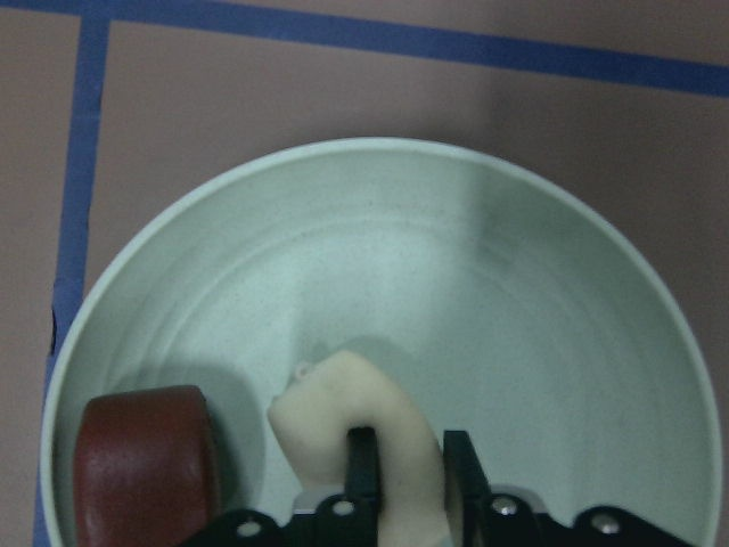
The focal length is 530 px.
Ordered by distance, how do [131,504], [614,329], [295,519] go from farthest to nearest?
1. [614,329]
2. [131,504]
3. [295,519]

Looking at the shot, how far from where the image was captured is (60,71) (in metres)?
0.174

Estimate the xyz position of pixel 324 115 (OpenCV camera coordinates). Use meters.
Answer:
(-0.015, -0.051, 0.173)

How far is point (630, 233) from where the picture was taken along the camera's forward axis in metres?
0.173

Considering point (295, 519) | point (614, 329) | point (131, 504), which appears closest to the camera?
point (295, 519)

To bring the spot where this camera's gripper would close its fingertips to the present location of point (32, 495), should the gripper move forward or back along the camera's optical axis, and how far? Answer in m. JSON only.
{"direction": "forward", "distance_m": 0.024}

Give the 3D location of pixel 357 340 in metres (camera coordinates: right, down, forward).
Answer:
(-0.004, 0.022, 0.173)

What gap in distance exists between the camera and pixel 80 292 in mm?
179

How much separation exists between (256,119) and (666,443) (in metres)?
0.169

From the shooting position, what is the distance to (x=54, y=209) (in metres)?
0.177

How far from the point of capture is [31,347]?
0.180 meters

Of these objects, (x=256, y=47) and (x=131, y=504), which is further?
(x=256, y=47)

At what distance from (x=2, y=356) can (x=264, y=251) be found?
10.2 centimetres

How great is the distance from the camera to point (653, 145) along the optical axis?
17.1 cm

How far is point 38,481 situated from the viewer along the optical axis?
0.184 m

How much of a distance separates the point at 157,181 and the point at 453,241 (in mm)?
100

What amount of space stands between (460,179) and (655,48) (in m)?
0.081

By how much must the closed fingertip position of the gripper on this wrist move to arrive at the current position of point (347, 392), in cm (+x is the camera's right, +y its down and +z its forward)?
(-1.8, -2.4, -0.9)

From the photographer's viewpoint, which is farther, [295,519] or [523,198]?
[523,198]

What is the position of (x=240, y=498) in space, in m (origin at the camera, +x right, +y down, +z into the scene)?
(-0.043, 0.076, 0.177)

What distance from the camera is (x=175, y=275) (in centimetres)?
16.0

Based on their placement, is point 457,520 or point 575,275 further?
point 575,275

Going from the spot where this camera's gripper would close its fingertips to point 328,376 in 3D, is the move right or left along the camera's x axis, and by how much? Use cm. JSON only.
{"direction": "left", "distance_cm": 2.4}

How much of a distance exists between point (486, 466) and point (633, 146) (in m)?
0.112

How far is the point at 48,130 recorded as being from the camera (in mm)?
175

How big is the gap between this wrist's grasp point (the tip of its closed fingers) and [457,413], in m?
0.025

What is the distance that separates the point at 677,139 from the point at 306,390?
0.142m
